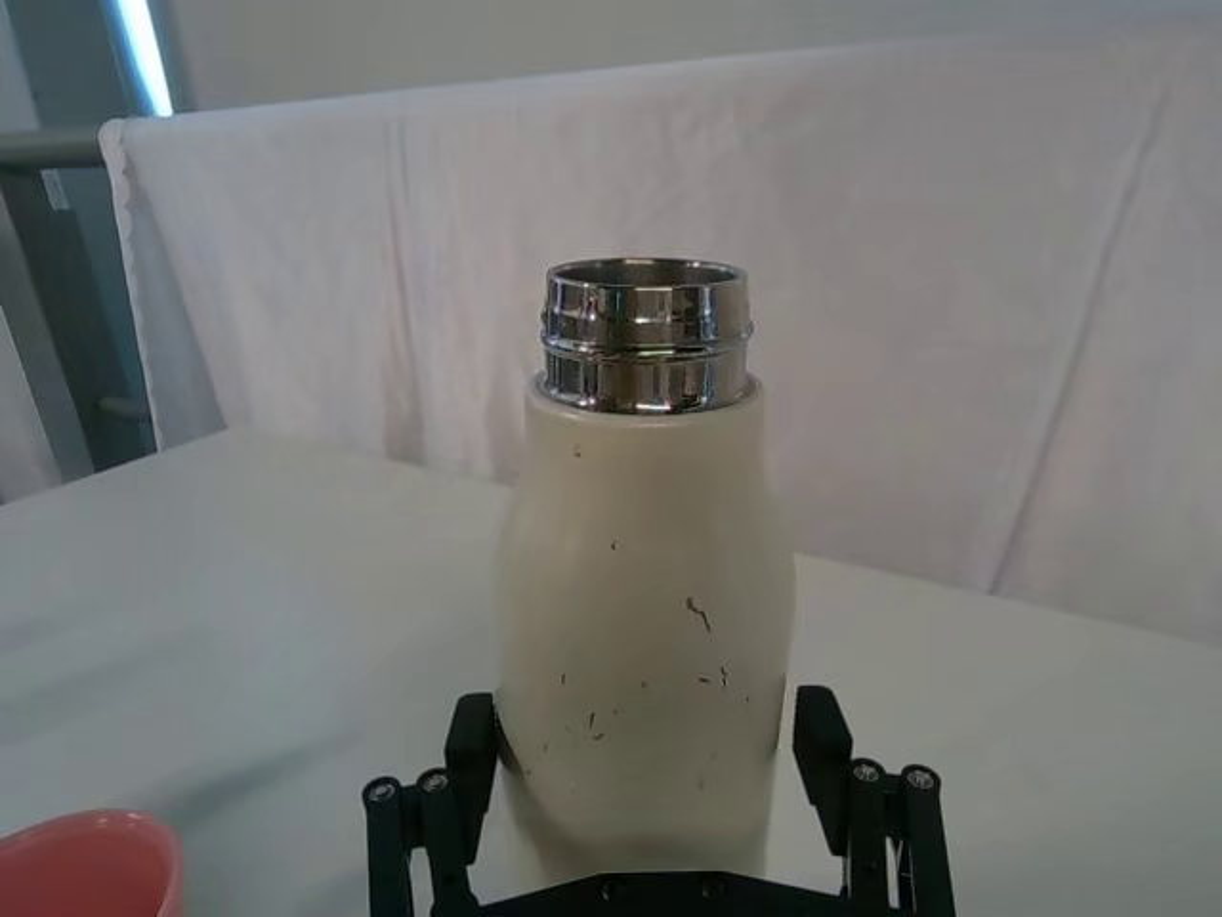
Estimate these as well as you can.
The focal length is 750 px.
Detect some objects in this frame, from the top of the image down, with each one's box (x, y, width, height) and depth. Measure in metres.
white cloth: [103, 25, 1119, 615]; 0.448 m
pink cup: [0, 810, 181, 107]; 0.205 m

